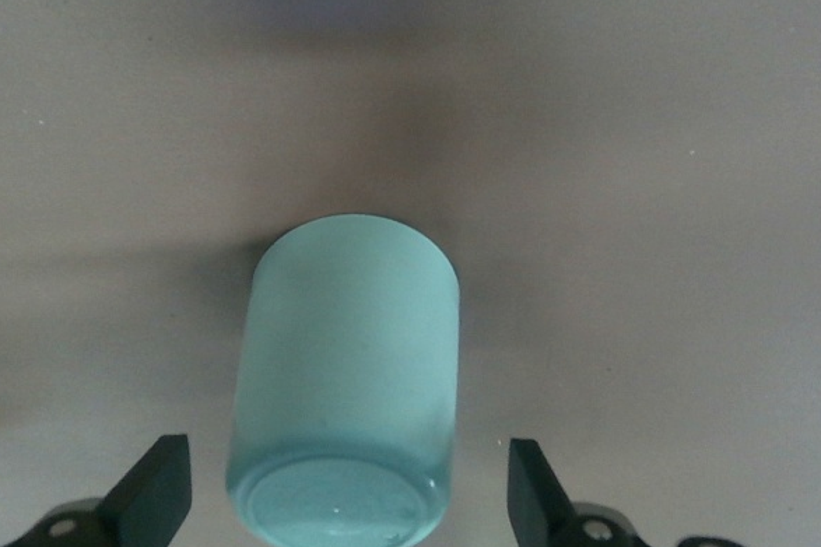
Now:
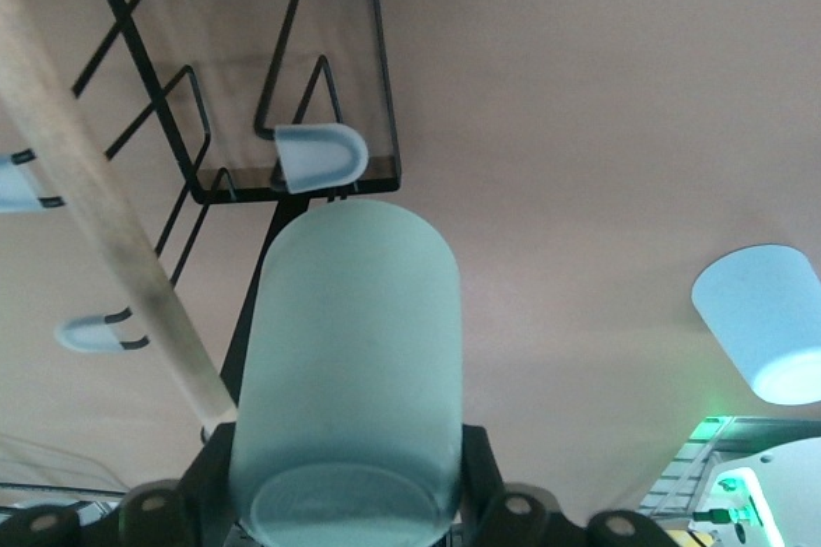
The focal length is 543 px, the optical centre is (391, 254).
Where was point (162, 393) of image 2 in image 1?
out of view
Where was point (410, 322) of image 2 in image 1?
moved
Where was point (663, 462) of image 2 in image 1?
out of view
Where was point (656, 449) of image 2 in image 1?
out of view
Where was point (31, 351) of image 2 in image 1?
out of view
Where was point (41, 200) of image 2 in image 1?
out of view
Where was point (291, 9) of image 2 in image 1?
out of view
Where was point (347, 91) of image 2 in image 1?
out of view
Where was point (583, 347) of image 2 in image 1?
out of view
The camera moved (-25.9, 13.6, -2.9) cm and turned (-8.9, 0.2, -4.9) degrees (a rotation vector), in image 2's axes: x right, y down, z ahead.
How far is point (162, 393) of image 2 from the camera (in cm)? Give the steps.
Match in image 1: out of view, so can't triangulate
Depth ≈ 51.0 cm
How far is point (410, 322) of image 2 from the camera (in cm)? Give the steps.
Match in image 1: it moved, so can't triangulate
Depth ≈ 14.4 cm
